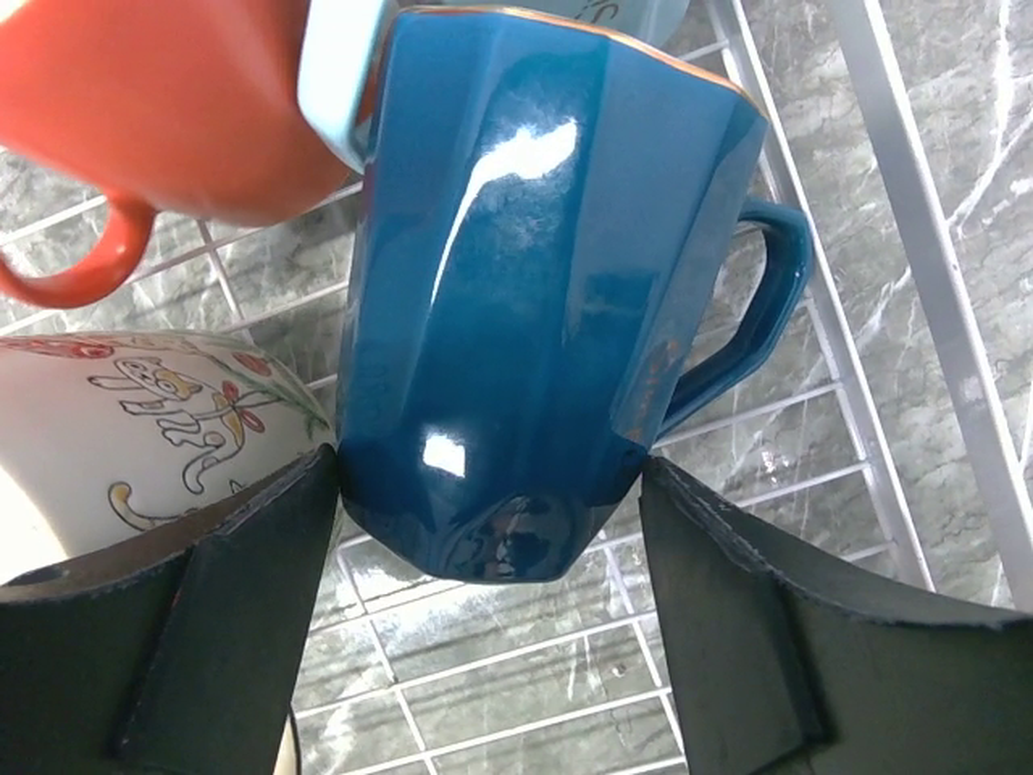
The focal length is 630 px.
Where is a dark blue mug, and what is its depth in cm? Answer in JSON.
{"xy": [560, 168], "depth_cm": 10.3}
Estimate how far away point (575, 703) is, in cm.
25.7
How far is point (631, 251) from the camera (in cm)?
11.2
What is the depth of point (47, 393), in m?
0.11
